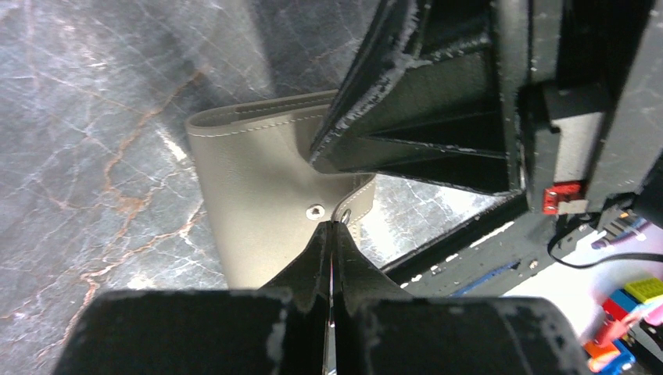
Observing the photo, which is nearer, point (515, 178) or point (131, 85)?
point (515, 178)

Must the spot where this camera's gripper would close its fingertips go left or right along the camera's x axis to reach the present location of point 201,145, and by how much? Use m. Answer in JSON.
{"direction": "left", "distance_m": 0.050}

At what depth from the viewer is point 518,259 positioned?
31.9 cm

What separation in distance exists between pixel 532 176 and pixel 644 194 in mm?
309

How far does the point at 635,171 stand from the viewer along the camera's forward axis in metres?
0.074

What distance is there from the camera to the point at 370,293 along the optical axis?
0.077m

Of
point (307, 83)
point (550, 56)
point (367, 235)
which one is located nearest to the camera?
point (550, 56)

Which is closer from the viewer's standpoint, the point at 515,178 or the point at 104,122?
the point at 515,178

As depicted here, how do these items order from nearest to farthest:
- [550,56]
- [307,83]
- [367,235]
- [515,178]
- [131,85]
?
[550,56] → [515,178] → [131,85] → [307,83] → [367,235]

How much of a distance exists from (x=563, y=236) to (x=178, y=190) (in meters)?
0.318

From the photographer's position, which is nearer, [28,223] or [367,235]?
[28,223]

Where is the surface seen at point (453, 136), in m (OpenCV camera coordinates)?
(0.036, -0.016, 0.103)

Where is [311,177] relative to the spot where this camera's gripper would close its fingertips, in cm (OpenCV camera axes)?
(-0.9, -2.3, 0.4)

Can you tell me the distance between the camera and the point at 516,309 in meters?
0.033

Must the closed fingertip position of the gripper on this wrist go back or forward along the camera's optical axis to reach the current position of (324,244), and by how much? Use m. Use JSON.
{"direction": "back", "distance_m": 0.033}

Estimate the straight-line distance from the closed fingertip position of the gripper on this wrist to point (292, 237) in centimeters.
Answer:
2.7

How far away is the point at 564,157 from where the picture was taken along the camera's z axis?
7.6 centimetres

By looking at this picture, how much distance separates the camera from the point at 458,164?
0.120 m

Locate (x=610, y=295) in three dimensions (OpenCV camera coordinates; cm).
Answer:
(42.0, 16.4, 51.6)

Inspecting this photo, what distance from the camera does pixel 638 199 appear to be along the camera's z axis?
30.7cm

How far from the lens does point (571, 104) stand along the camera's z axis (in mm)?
65

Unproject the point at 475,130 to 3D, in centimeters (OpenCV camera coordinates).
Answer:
(4.1, -1.8, 10.0)

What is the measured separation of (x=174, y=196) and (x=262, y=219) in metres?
0.041

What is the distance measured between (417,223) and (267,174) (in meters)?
0.127

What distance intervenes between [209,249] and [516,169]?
0.149 m

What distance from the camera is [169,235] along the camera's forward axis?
0.538 feet
